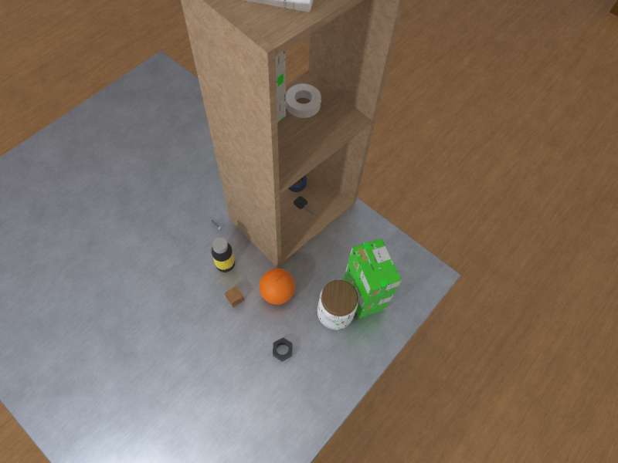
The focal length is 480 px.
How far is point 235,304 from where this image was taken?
1008 mm

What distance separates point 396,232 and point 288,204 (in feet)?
0.851

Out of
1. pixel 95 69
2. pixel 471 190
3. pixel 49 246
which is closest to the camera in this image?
pixel 49 246

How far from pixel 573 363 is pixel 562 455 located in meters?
0.310

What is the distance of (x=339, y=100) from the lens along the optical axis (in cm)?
88.9

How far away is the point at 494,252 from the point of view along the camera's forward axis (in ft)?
6.057

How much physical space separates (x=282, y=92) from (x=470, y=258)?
126.4 cm

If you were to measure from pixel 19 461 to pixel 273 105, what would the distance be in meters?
1.466

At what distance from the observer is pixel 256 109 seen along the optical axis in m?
0.637

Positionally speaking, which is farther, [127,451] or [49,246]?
[49,246]

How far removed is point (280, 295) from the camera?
97.2cm

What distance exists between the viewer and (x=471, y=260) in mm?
1827

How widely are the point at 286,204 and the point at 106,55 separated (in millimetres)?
1614

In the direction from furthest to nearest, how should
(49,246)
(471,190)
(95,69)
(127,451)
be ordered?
(95,69) → (471,190) → (49,246) → (127,451)

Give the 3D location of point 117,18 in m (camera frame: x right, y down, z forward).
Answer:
(-0.940, -1.045, 2.361)

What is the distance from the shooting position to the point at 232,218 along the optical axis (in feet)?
3.566

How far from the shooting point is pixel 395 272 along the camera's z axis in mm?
884

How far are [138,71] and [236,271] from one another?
65.9 cm

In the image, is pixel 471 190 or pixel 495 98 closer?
pixel 471 190

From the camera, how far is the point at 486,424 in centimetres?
155.8

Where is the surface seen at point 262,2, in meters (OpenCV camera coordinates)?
(-0.055, -0.267, 0.563)

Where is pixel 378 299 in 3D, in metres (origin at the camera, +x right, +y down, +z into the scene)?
(0.134, 0.131, 0.933)
